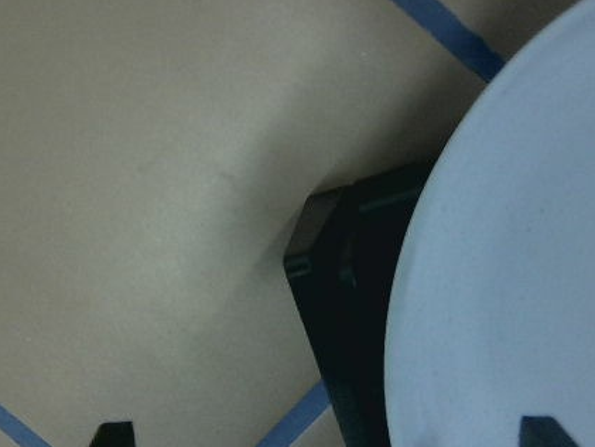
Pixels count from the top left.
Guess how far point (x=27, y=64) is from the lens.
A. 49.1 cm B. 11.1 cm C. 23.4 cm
C
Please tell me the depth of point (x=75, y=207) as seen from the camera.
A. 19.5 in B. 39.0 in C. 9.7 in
C
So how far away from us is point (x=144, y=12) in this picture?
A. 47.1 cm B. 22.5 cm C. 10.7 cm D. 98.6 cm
B
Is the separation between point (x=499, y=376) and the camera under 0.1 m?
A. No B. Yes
A
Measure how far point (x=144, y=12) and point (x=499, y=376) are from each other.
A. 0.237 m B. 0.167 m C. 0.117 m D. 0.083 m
B
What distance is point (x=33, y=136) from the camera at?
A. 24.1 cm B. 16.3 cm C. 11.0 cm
A
